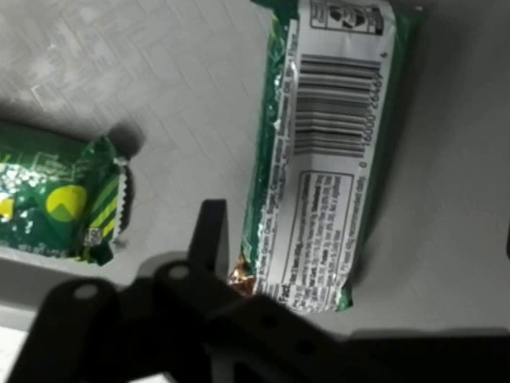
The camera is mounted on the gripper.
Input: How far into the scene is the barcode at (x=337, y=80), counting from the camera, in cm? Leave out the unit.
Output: 16.2
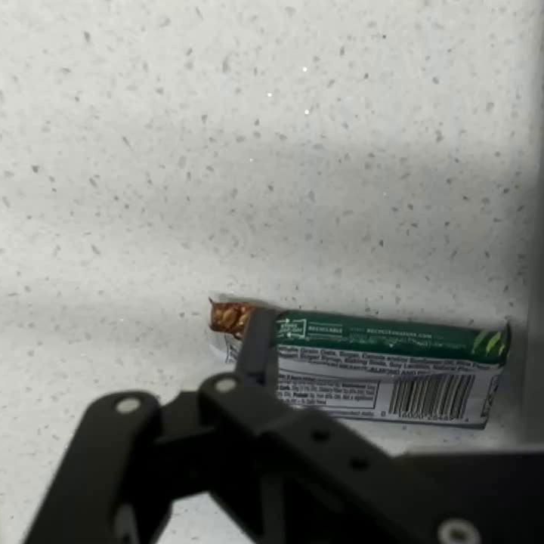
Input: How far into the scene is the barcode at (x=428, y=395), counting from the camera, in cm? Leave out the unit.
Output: 22.7
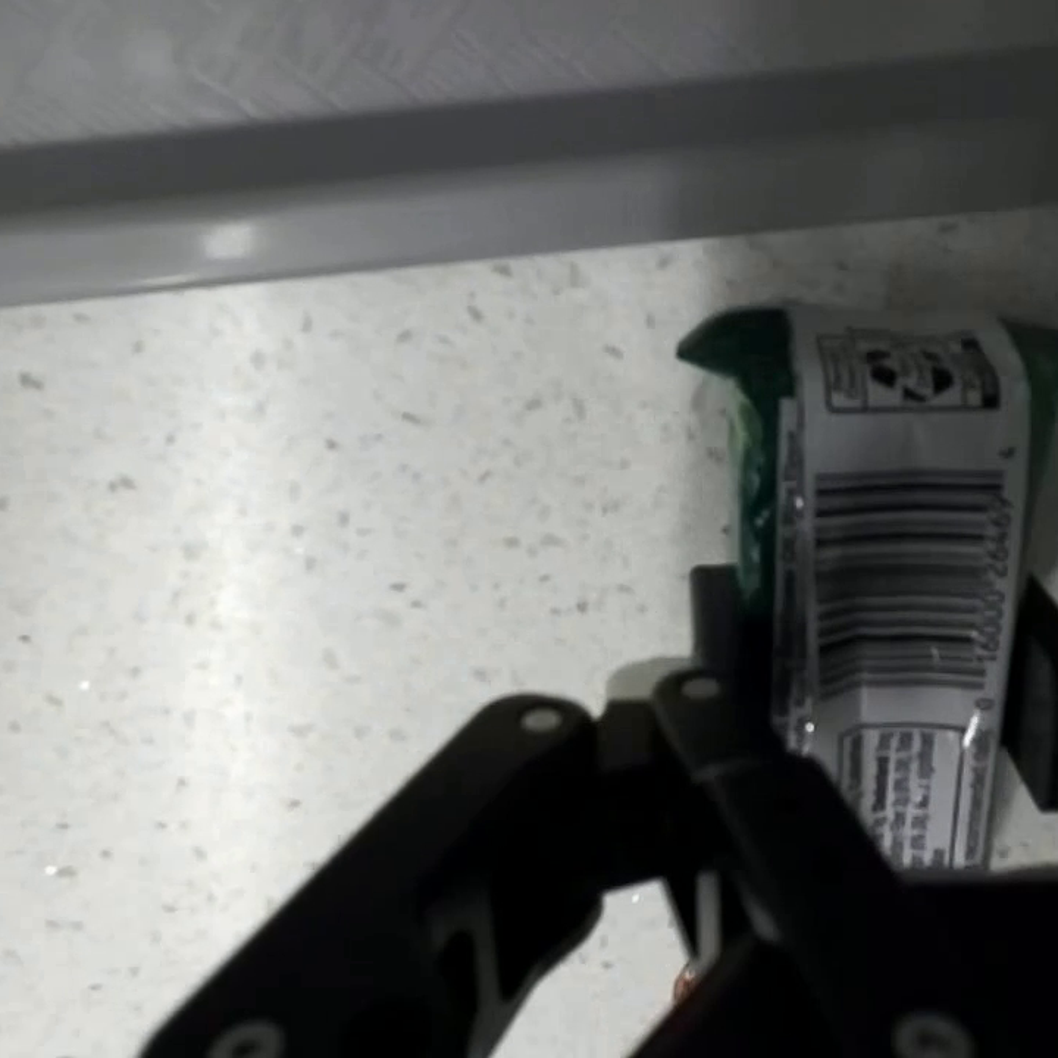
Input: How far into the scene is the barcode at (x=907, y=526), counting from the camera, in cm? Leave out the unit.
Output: 14.2
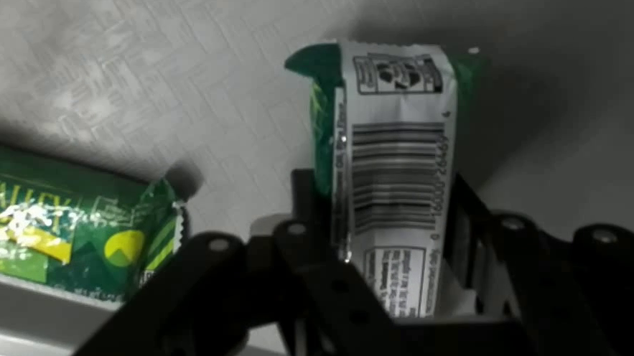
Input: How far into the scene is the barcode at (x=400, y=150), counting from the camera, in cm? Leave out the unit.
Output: 14.0
